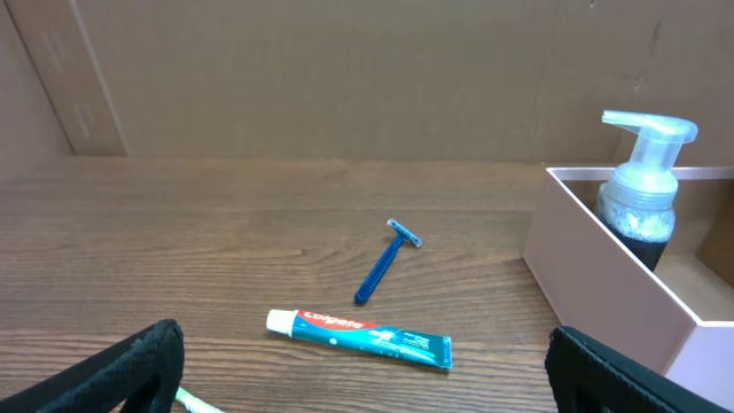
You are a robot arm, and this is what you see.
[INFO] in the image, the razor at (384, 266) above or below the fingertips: above
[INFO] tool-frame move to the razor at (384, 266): right 1.6 cm; down 13.9 cm; forward 23.0 cm
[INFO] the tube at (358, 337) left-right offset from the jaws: left 0.7 cm
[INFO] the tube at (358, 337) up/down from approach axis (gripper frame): down 13.9 cm
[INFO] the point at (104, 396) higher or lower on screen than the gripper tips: lower
